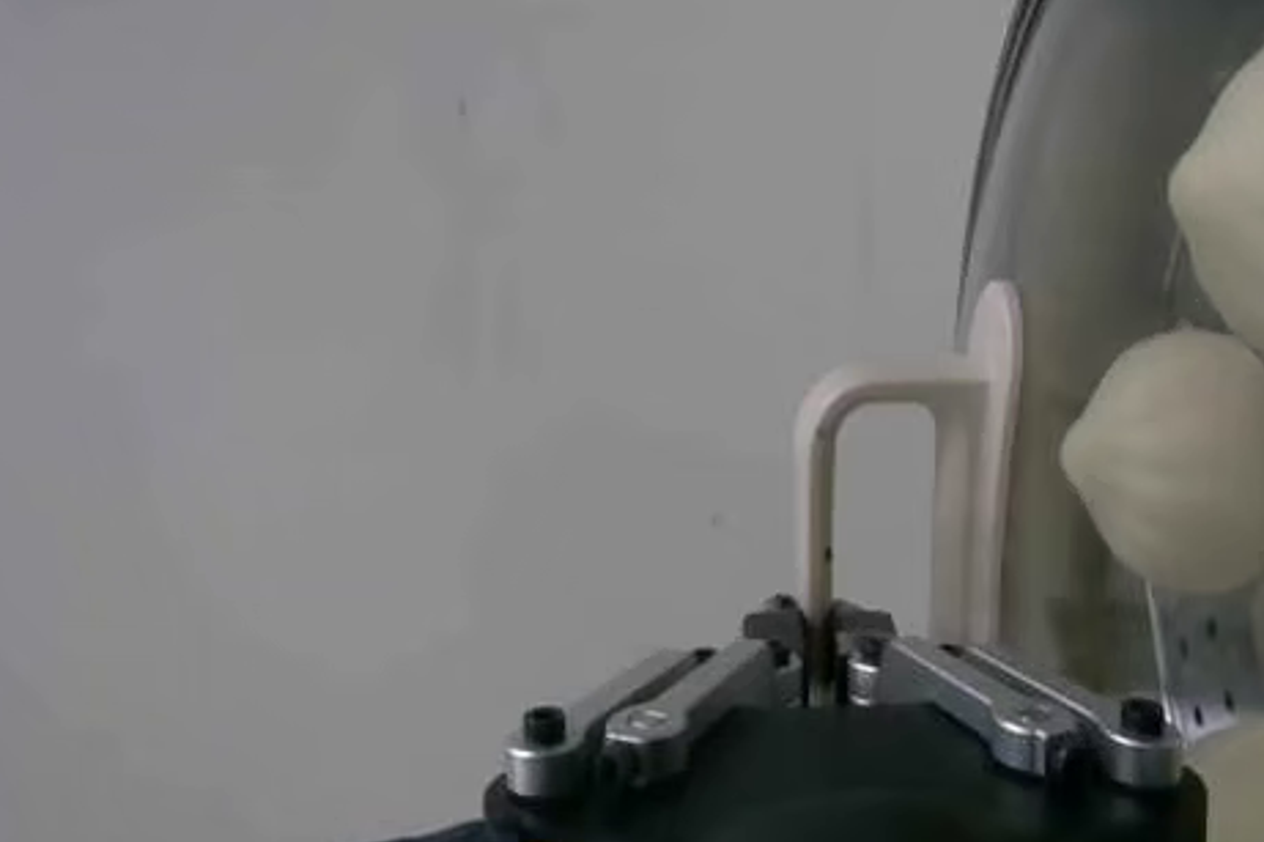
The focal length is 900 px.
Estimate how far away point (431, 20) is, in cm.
46.0
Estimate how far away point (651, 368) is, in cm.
49.6
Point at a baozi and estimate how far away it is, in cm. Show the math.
Position in the image: (1177, 442)
Opposite edges: (1124, 352), (1255, 573)
Apparent size = √((1255 - 1124)² + (573 - 352)²) = 257 px
Physical size ≈ 7.0 cm
Depth = focal length · physical size / apparent size = 900 · 7.0 / 257 = 24.5 cm
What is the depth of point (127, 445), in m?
0.50
